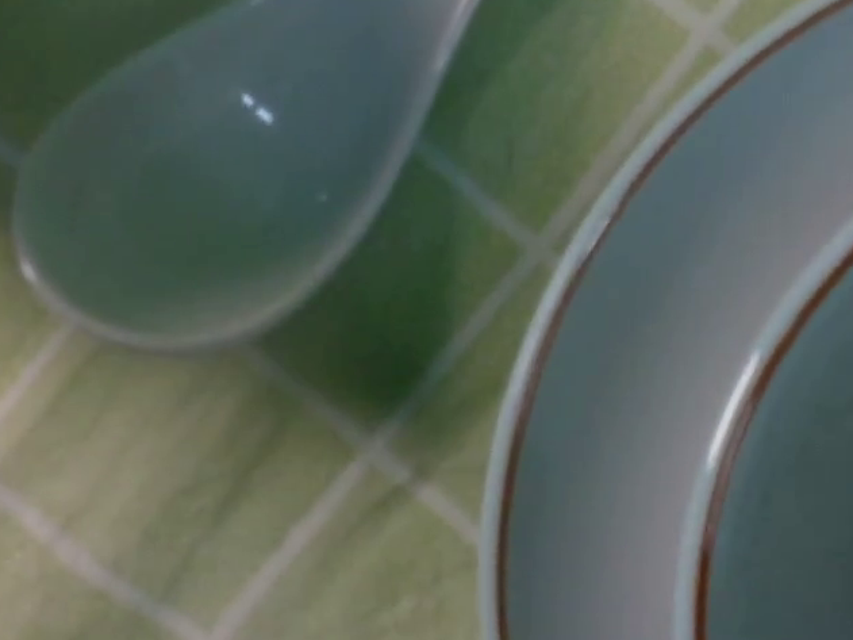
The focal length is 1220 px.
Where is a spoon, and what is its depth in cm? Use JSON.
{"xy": [204, 183], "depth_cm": 18.1}
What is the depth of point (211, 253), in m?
0.18
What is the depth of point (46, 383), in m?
0.18
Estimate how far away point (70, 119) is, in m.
0.18
